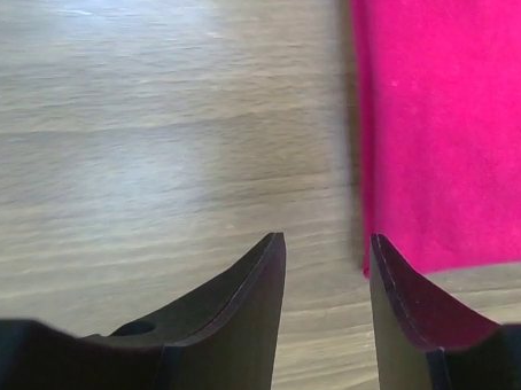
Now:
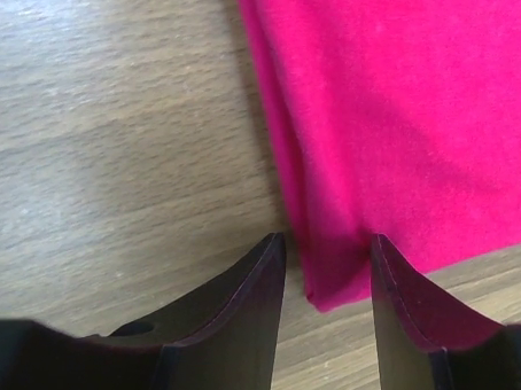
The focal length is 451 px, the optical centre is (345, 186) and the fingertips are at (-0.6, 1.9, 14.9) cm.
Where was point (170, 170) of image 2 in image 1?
[281, 154]
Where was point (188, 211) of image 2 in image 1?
[287, 187]
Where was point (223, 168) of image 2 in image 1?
[318, 159]
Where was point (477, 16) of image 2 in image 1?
out of view
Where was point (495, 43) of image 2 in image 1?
out of view
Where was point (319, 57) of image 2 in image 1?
[409, 86]
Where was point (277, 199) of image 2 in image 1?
[355, 189]
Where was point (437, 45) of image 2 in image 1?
[499, 88]
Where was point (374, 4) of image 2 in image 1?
[454, 51]
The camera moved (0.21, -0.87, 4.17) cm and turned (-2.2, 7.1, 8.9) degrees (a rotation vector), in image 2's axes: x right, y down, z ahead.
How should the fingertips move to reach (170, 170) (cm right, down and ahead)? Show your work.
Same point in image 1: (281, 154)
Lens distortion: small
Without the rotation = (281, 154) rotated by (2.2, -7.1, -8.9) degrees = (217, 151)
Parallax in x = 217 - 170 = 47 px
Pixels from centre = 217 - 345 = -128 px
Depth = (focal length * move right - pixels from centre * move ahead) / parallax = (451 * 0.21 - (-128) * 4.17) / 47 = (94.71 - (-533.76)) / 47 = 628.47 / 47 = 13.4 cm
Right of the camera = (x - centre x) * depth / focal length = (170 - 345) * 13.4 / 451 = -5.2 cm
Down from the camera = (y - centre y) * depth / focal length = (170 - 186) * 13.4 / 451 = -0.5 cm
From the fingertips = (right, down, depth) - fingertips = (-5.2, -0.5, 13.4) - (-0.6, 1.9, 14.9) = (-4.6, -2.4, -1.5) cm
Is that point where the fingertips would close? no
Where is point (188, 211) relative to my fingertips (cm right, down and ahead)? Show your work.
Same point in image 1: (287, 187)
Lens distortion: small
Without the rotation = (287, 187) rotated by (2.2, -7.1, -8.9) degrees = (229, 183)
Parallax in x = 229 - 188 = 41 px
Pixels from centre = 229 - 345 = -116 px
Depth = (focal length * move right - pixels from centre * move ahead) / parallax = (451 * 0.21 - (-116) * 4.17) / 41 = (94.71 - (-483.72)) / 41 = 578.43 / 41 = 14.1 cm
Right of the camera = (x - centre x) * depth / focal length = (188 - 345) * 14.1 / 451 = -4.9 cm
Down from the camera = (y - centre y) * depth / focal length = (211 - 186) * 14.1 / 451 = 0.8 cm
From the fingertips = (right, down, depth) - fingertips = (-4.9, 0.8, 14.1) - (-0.6, 1.9, 14.9) = (-4.3, -1.1, -0.8) cm
Is that point where the fingertips would close? maybe
